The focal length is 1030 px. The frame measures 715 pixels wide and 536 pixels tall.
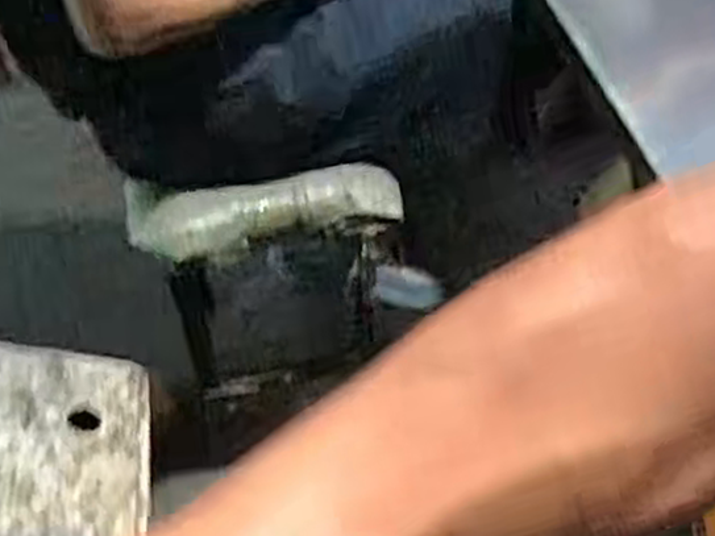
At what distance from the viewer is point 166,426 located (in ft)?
4.752

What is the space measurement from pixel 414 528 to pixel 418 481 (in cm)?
1.1

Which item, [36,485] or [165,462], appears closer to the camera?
[36,485]

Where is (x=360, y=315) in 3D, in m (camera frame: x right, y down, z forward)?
(0.005, 0.067, 1.449)

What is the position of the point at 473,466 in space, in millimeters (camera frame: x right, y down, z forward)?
(28, 49, 251)

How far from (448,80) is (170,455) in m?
0.651

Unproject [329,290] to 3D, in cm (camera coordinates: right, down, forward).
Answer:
(-3.7, 3.1, 142.0)

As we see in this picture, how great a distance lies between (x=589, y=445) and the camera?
253mm

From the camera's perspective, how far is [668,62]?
1.447 meters

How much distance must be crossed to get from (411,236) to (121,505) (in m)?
0.868

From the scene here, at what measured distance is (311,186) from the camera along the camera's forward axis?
49.47 inches

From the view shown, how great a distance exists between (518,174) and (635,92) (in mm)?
204

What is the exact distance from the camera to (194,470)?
1.498 metres

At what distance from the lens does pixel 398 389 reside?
0.267 meters

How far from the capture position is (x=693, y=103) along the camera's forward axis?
1.490m

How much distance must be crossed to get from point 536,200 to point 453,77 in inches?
10.28

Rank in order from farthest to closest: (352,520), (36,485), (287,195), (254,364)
1. (254,364)
2. (287,195)
3. (36,485)
4. (352,520)

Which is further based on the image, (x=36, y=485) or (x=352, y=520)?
(x=36, y=485)

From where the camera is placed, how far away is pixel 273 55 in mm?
1185

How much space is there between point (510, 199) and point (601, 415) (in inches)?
49.41

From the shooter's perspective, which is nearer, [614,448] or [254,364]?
[614,448]

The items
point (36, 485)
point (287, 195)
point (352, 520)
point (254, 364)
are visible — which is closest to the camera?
point (352, 520)

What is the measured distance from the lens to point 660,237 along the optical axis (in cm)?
27.4
